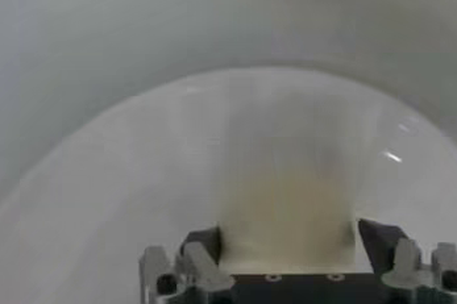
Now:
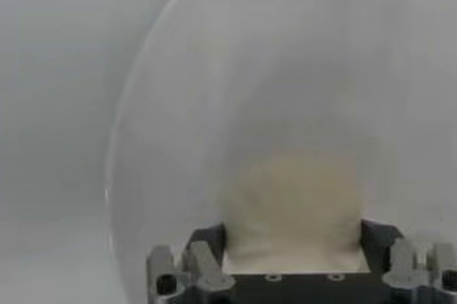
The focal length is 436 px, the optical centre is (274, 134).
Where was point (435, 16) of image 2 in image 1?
[311, 184]
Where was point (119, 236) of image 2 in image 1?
out of view
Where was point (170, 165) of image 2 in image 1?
out of view
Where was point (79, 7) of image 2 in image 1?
out of view
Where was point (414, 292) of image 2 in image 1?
on the gripper
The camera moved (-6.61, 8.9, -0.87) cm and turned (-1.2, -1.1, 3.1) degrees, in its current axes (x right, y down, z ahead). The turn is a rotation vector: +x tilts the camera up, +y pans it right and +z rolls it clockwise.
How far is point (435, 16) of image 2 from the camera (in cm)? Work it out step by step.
Match in image 1: (311, 184)
Lens distortion: small
With the camera's turn undone = (311, 184) rotated by (1.2, 1.1, -3.1) degrees = (322, 173)
Disparity in y = 173 − 16 = 157 px
Pixels from centre = 173 − 134 = 39 px
Depth = (focal length × move down − pixels from centre × move ahead) / disparity = (436 × 8.9 − 39 × (-0.87)) / 157 = (3880.4 − (-33.93)) / 157 = 3914.33 / 157 = 24.9 cm
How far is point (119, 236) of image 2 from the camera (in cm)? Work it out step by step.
Match in image 1: out of view, so can't triangulate
Depth ≈ 21.6 cm
